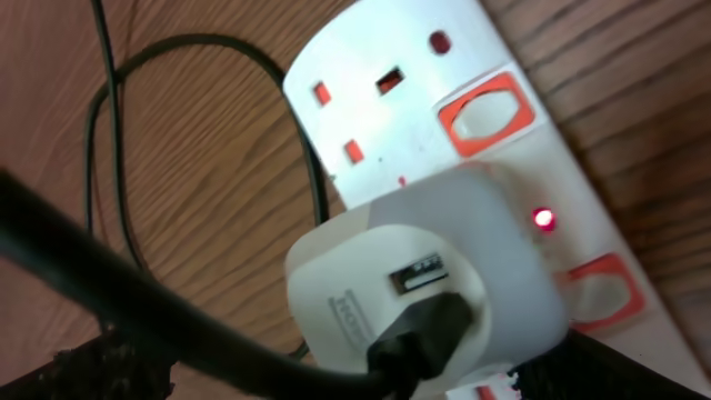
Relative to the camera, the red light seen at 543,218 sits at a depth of nine centimetres.
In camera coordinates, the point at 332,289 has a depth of nine centimetres.
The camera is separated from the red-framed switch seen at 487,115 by ten centimetres.
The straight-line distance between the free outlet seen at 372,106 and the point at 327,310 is six centimetres.
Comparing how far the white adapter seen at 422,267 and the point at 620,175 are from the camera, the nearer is the white adapter seen at 422,267.
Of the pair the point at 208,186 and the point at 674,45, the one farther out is the point at 208,186.
